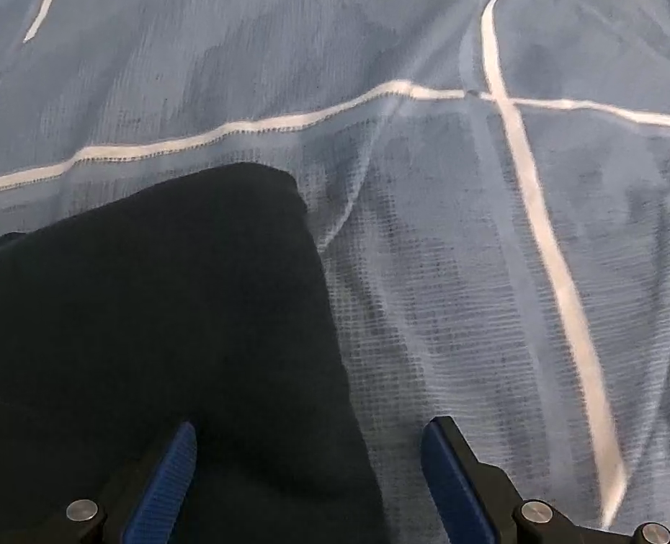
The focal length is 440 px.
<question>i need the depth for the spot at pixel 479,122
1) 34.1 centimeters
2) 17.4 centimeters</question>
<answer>2</answer>
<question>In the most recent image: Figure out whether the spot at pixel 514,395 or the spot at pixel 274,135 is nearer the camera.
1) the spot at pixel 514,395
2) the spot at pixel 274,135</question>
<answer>1</answer>
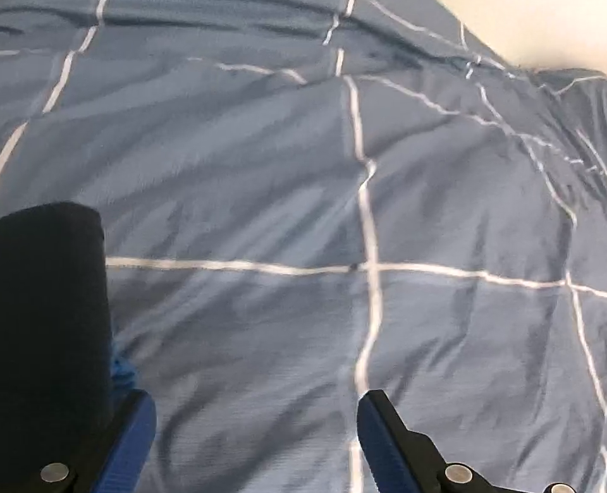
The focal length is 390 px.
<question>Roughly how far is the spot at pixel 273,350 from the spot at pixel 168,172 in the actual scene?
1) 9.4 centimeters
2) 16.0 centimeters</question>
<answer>2</answer>
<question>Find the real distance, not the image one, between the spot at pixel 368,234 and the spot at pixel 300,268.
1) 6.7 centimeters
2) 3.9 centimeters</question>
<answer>1</answer>
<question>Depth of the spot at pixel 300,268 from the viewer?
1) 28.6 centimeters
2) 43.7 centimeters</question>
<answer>1</answer>
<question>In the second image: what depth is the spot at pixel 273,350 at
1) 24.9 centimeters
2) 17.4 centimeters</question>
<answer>1</answer>
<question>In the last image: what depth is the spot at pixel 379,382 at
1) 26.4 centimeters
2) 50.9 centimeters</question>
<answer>1</answer>
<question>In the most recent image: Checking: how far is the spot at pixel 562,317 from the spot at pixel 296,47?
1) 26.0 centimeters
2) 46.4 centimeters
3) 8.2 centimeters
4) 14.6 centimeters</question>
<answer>2</answer>
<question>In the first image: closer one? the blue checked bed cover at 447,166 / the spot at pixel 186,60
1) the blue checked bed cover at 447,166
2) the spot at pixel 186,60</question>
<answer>1</answer>
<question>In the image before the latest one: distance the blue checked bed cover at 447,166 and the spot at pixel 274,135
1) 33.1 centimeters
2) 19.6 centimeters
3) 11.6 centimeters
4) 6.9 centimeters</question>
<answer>4</answer>
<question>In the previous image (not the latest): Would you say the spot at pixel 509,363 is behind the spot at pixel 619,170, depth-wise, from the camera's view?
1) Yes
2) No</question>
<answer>2</answer>
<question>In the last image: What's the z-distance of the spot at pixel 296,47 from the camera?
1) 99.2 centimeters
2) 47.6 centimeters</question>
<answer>2</answer>
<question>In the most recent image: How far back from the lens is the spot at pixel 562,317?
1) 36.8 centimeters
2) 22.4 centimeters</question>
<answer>1</answer>
